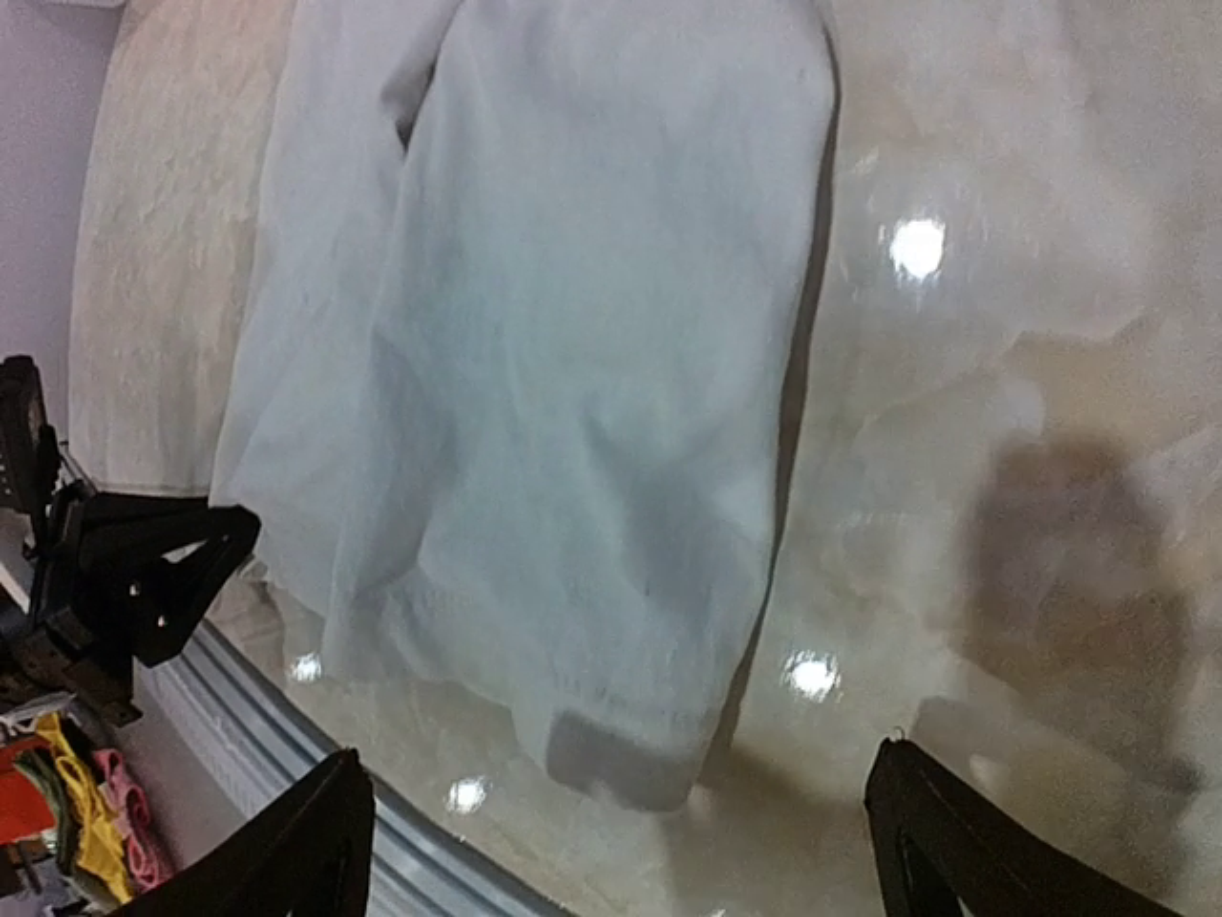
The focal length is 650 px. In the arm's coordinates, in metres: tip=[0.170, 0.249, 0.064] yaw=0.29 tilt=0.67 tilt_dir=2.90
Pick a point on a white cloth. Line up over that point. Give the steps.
White cloth: at (499, 438)
Where the gripper would land: (763, 662)
Offset right in the picture ~ -0.070 m
Offset up in the picture ~ 0.050 m
Picture right, in the arm's axes = (cos(yaw), sin(yaw)) = (cos(0.29), sin(0.29)) = (0.958, 0.286)
Picture up, in the arm's axes = (-sin(yaw), cos(yaw)) = (-0.286, 0.958)
Move = offset right * picture right + offset up * picture up = -0.070 * (0.958, 0.286) + 0.050 * (-0.286, 0.958) = (-0.081, 0.028) m
New position = tip + move = (0.170, 0.249) + (-0.081, 0.028) = (0.089, 0.277) m
Distance to move = sqrt((-0.081)**2 + 0.028**2) = 0.086 m
Lined up before moving (within 0.02 m)? 0.086 >= 0.02, so no
